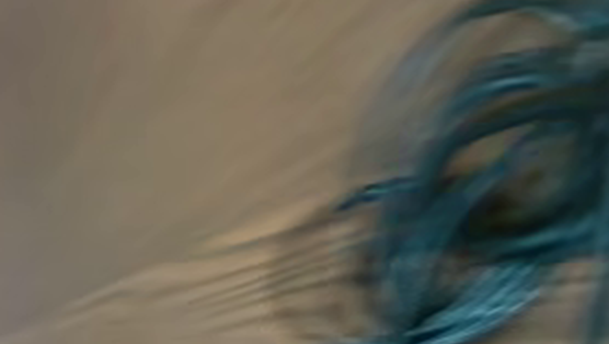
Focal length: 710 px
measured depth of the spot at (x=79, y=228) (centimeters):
44.3
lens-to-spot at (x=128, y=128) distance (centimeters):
37.6
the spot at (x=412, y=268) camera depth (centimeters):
21.2
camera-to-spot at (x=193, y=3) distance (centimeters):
31.4
